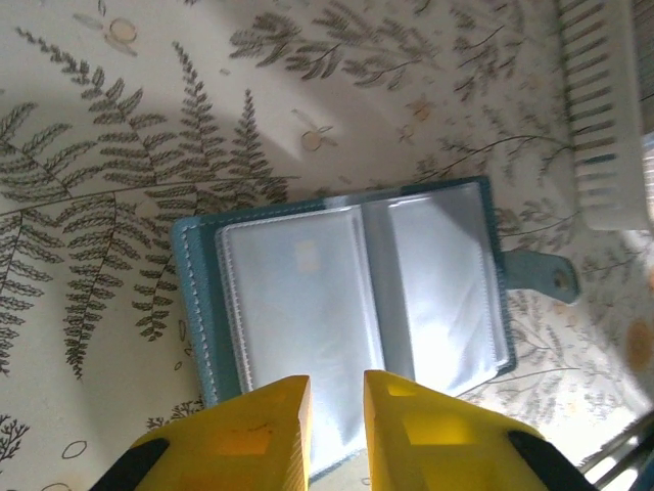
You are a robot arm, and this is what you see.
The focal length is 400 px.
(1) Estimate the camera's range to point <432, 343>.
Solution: 17.7 centimetres.
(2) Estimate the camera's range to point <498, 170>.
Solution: 21.8 centimetres.
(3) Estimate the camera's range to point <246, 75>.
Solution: 14.8 centimetres.
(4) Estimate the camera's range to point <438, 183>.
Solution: 18.6 centimetres.
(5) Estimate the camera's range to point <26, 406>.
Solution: 11.2 centimetres.
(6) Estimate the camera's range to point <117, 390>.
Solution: 12.3 centimetres.
